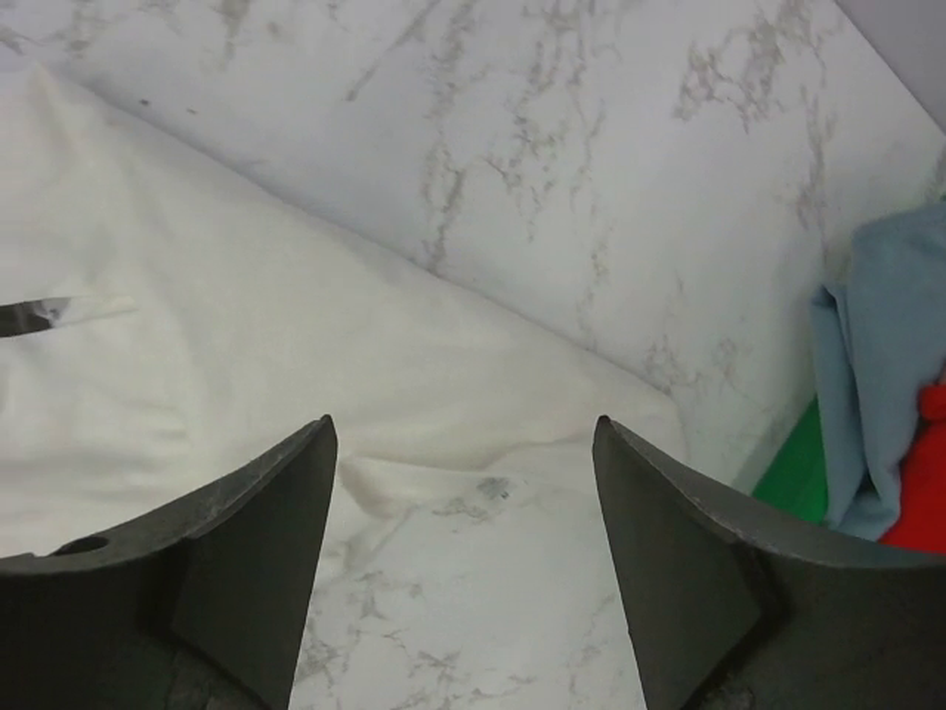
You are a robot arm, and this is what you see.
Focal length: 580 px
The red t-shirt @ (921, 525) left or right of gripper?
A. right
B. left
Answer: A
Hey, the gripper's getting a bit close to the white cloth @ (241, 318) — which way should it scoot sideways to back off?
A. right
B. left
Answer: A
In the image, to move the white cloth @ (241, 318) to the red t-shirt @ (921, 525), is the direction down or up?
A. down
B. up
Answer: A
